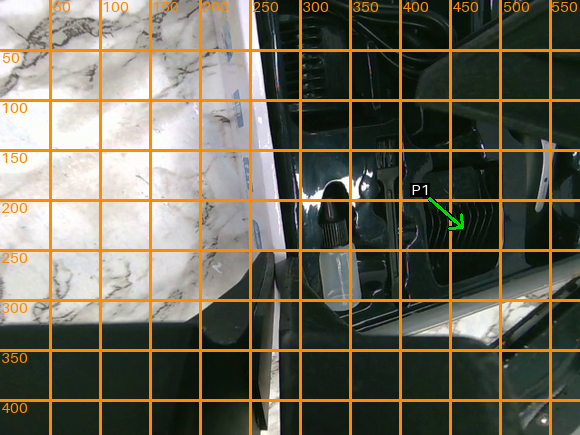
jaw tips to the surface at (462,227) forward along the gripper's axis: 3.7 centimetres
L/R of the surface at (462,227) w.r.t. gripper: Right
